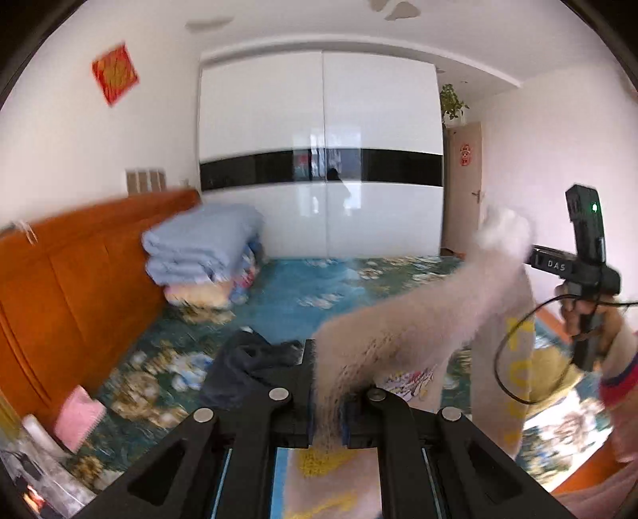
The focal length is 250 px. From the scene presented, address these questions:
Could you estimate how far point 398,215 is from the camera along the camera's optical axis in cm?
199.0

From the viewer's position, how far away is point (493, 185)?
7.957 ft

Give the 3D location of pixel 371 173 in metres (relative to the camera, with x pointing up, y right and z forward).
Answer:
(0.875, 0.399, 1.849)

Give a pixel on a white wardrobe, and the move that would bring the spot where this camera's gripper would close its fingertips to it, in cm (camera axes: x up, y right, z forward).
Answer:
(319,160), offset (98.8, -3.1, 165.5)

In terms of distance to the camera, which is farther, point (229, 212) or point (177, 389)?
point (229, 212)

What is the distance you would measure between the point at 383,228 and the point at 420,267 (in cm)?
57.3

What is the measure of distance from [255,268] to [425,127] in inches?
72.06

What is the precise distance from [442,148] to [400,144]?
16.18 inches

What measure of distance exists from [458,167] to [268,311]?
3.56m

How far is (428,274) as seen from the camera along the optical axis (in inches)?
58.43

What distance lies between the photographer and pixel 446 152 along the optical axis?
320.6 centimetres

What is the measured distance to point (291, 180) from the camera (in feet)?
6.01

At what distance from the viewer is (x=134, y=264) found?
0.85 meters

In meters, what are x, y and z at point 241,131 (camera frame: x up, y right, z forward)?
(1.201, -0.668, 1.640)

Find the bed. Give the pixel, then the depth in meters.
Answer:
(303, 296), 1.266 meters

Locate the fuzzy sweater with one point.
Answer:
[403, 339]

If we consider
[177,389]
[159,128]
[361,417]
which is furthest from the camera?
[159,128]

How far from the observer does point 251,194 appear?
1851 mm

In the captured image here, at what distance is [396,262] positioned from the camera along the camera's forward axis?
1711 millimetres

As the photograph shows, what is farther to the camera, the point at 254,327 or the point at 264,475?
the point at 254,327
